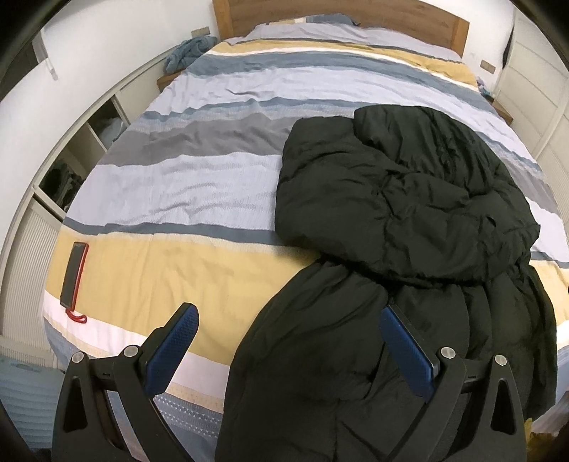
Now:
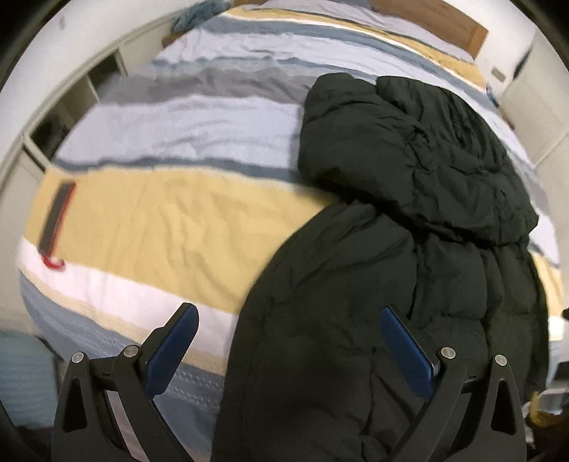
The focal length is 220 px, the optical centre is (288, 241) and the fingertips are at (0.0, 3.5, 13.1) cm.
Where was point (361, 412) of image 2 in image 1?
[326, 450]
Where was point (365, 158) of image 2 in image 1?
[331, 221]
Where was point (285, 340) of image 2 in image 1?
[263, 391]
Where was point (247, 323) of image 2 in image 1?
[234, 376]
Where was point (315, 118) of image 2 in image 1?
[287, 179]
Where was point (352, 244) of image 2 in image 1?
[319, 309]
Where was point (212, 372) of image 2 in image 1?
[214, 411]
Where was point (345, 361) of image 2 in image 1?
[311, 409]
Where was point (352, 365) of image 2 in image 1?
[318, 412]
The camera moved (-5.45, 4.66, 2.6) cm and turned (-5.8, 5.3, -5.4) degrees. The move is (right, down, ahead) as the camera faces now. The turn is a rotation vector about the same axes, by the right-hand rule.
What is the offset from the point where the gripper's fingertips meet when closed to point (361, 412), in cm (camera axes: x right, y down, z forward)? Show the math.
Match in image 1: (326, 450)
Lens distortion: too large to triangulate
Depth ≈ 12.8 cm
Right of the camera ≈ 5.8 cm
Down from the camera ≈ 13.6 cm
From the fingertips = (right, down, depth) − fingertips = (5.8, 13.6, 12.8) − (0.0, 3.5, 13.1) = (5.8, 10.1, -0.3) cm
Between the fingers? no
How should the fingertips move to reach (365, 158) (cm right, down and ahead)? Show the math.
Match in image 1: (331, 221)
Lens distortion: too large to triangulate
Depth ≈ 22.0 cm
Right of the camera ≈ 8.5 cm
Down from the camera ≈ -9.2 cm
From the fingertips = (right, down, depth) − fingertips = (8.5, -9.2, 22.0) − (0.0, 3.5, 13.1) = (8.5, -12.7, 8.9) cm
Between the fingers? no
